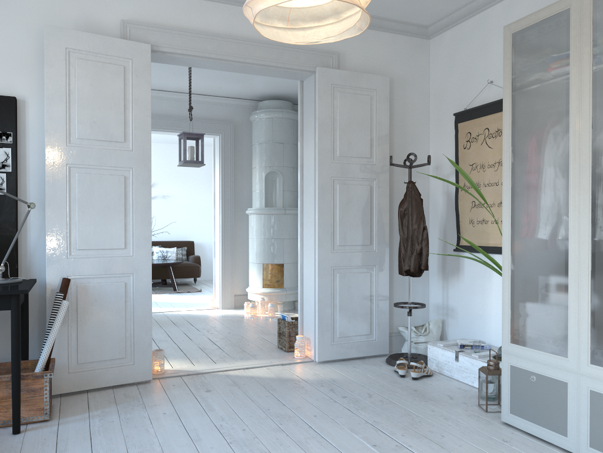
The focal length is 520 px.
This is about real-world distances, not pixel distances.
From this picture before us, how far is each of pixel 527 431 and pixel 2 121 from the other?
3.56 m

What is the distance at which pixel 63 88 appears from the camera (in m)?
3.32

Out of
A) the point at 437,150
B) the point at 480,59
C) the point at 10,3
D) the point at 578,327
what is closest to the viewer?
the point at 578,327

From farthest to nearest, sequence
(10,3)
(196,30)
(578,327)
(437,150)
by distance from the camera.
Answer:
1. (437,150)
2. (196,30)
3. (10,3)
4. (578,327)

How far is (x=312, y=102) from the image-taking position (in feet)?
13.8

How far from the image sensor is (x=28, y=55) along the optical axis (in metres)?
3.38

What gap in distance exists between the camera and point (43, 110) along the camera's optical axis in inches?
135

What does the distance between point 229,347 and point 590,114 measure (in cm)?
344

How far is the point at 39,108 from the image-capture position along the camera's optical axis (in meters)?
3.41

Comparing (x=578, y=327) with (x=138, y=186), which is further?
(x=138, y=186)

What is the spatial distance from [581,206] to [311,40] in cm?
164

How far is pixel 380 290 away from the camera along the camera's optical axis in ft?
14.3

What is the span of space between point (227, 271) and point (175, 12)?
3.84 m

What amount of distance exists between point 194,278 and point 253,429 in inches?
292

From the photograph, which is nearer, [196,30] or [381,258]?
[196,30]

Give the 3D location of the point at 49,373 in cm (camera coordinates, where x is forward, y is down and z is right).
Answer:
(289, 76, -140)

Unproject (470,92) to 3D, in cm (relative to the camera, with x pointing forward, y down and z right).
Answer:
(416, -114, 135)

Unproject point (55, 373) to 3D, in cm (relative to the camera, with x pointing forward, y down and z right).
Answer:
(331, 87, -156)

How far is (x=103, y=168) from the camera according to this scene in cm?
346

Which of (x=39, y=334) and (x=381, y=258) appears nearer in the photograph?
(x=39, y=334)

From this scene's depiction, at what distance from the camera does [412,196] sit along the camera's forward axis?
4.07 metres

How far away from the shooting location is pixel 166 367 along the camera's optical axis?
4046 millimetres

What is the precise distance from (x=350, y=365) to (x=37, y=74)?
3.03 meters
